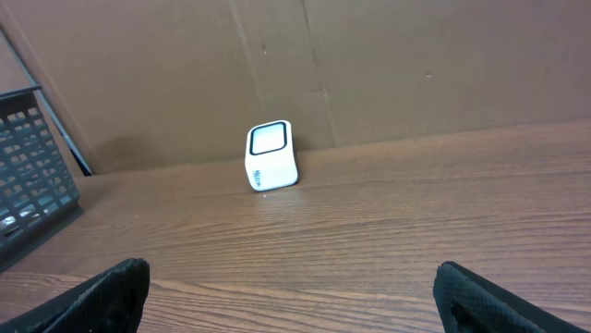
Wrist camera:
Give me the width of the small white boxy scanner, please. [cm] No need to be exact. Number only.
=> 9
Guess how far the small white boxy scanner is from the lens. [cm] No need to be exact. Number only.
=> 53
